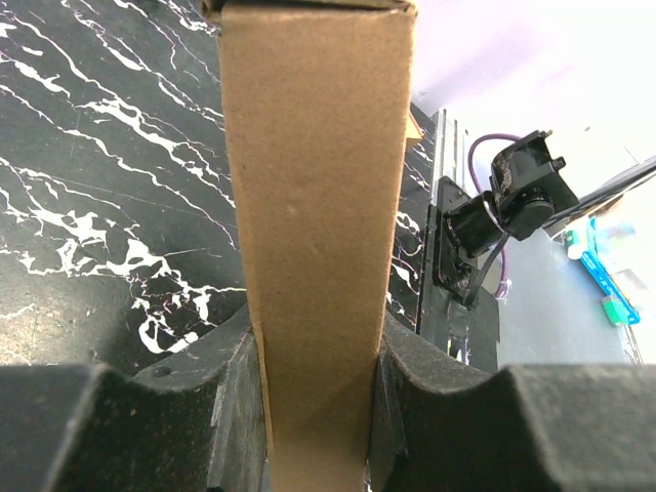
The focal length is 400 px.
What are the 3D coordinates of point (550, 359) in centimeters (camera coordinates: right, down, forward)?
(30.5, 14.7, 52.8)

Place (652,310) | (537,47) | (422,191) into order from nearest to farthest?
(422,191)
(537,47)
(652,310)

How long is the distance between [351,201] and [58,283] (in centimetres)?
20.6

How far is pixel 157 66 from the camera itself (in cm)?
33.8

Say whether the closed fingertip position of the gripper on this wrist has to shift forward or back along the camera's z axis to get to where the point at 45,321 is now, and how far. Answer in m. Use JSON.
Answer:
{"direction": "forward", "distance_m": 0.056}

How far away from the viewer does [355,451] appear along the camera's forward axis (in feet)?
0.398

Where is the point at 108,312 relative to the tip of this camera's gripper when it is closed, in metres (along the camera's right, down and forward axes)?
(-0.119, 0.017, 0.077)

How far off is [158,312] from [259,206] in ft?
0.626

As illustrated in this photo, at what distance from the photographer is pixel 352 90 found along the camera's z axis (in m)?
0.068

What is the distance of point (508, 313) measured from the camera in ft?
1.692

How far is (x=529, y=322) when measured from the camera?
1.768 feet

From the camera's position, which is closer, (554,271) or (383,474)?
(383,474)

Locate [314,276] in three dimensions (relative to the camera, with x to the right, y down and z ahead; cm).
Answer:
(-0.1, 0.6, 8.8)

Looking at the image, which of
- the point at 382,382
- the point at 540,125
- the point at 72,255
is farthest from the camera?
the point at 540,125

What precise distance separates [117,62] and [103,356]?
0.232 metres

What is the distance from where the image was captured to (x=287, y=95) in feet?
0.225

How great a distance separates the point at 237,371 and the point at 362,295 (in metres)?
0.031

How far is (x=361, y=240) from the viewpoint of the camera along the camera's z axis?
83 millimetres

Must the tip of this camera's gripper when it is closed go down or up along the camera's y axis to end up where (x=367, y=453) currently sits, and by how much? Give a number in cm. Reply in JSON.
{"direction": "down", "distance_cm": 4.2}

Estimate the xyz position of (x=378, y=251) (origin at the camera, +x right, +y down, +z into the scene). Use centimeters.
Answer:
(1.2, 0.1, 8.4)

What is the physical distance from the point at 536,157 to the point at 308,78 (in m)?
0.421

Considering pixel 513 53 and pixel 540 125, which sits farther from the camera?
pixel 540 125

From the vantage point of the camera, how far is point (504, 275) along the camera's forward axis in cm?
55.1

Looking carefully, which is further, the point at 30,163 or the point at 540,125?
the point at 540,125

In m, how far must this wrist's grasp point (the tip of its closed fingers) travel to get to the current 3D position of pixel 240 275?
0.153

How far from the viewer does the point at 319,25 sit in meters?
0.062

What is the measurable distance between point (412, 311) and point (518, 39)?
467 mm
